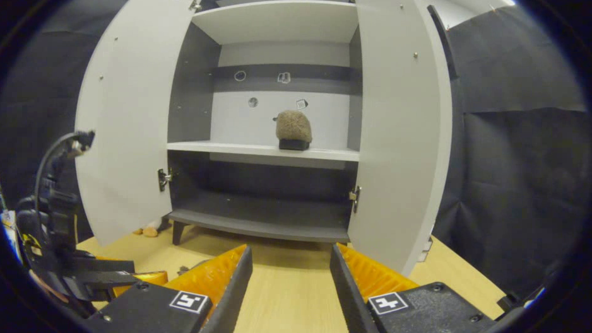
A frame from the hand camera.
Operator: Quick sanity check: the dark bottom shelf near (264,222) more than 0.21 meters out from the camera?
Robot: Yes.
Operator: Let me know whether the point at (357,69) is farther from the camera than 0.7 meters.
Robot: No.
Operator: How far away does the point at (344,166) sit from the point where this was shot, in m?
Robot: 0.615 meters.
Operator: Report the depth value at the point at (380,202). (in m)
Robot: 0.262 meters.
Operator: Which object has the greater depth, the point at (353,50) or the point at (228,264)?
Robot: The point at (353,50).
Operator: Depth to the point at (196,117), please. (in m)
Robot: 0.573 meters.
